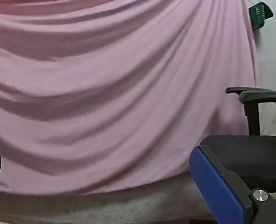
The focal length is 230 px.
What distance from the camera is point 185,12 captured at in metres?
1.02

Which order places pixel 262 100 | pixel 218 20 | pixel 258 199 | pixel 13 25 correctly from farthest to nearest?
pixel 218 20
pixel 13 25
pixel 262 100
pixel 258 199

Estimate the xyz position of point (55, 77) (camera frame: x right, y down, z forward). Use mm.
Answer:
(-362, -152, 942)

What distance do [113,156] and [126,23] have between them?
0.60 metres

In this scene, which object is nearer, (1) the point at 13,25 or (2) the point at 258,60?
(1) the point at 13,25

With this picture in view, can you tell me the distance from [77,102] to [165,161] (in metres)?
0.49

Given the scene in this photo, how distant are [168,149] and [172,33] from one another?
537 millimetres

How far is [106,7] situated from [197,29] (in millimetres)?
451

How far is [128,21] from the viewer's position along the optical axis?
3.209ft

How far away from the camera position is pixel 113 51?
984mm

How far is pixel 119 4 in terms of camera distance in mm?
962

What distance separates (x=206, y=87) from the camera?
104.4 cm

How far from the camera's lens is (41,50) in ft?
3.06

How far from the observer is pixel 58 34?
92.5 centimetres

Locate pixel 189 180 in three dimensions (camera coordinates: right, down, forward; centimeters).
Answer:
(27.7, 36.1, 112.9)

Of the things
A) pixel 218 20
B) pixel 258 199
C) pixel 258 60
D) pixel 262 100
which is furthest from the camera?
pixel 258 60

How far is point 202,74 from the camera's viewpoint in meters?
1.04

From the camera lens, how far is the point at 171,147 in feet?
3.43

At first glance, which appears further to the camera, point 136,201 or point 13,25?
point 136,201

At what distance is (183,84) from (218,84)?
187 millimetres

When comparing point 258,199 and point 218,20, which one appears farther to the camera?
point 218,20

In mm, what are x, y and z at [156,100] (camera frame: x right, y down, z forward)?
(83, -51, 1021)

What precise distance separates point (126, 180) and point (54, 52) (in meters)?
0.68
